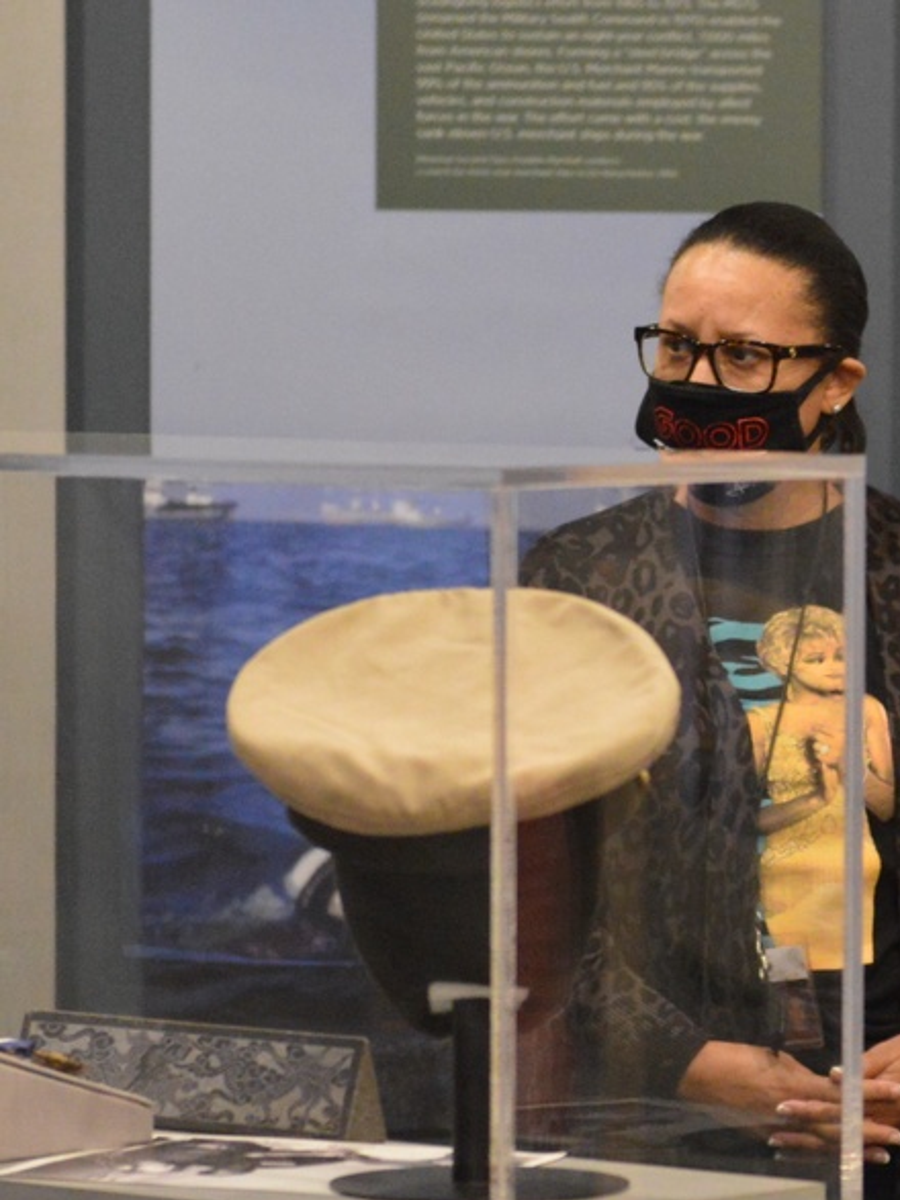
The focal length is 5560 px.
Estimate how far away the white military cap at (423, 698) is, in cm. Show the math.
Opposite edges: (229, 737), (677, 680)
True size: about 29.8 cm
Size in the image = sqrt((677 - 229)^2 + (737 - 680)^2) = 452 px
Depth = focal length * true size / size in the image = 5560 * 29.8 / 452 = 366.6 cm
